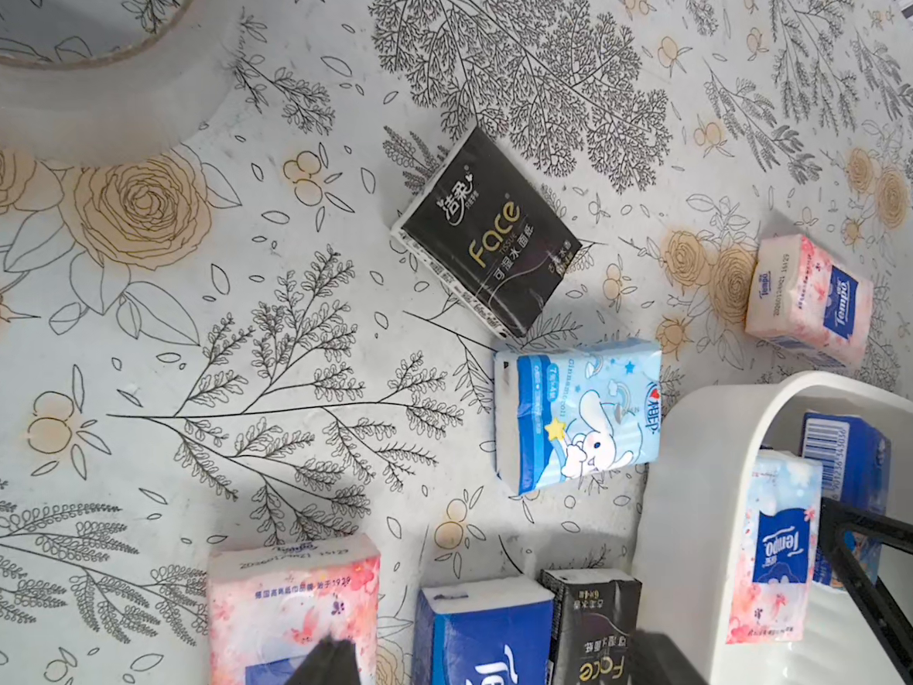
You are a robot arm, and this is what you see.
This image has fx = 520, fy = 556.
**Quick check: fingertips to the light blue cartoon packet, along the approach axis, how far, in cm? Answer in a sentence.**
Measured along the approach axis, the fingertips are short of the light blue cartoon packet by 11.9 centimetres.

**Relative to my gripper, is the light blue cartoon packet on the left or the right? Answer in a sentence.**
Relative to the gripper, the light blue cartoon packet is on the right.

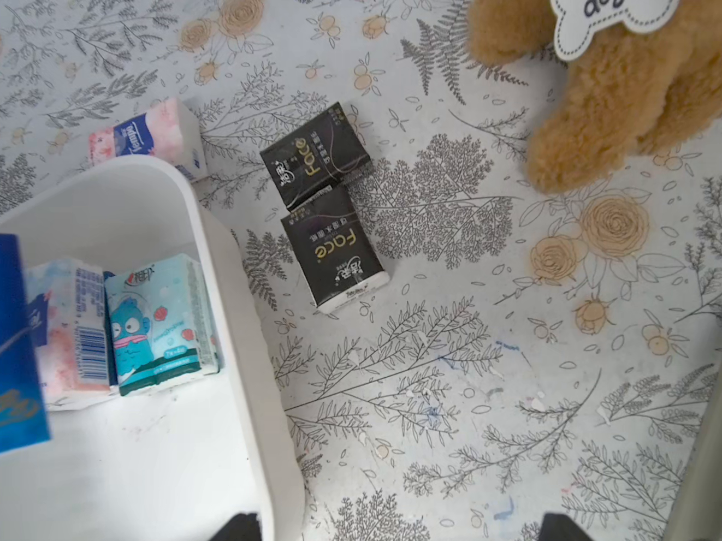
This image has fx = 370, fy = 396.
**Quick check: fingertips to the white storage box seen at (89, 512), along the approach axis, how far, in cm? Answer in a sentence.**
Measured along the approach axis, the fingertips are short of the white storage box by 9.6 centimetres.

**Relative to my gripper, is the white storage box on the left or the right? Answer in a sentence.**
Relative to the gripper, the white storage box is on the left.

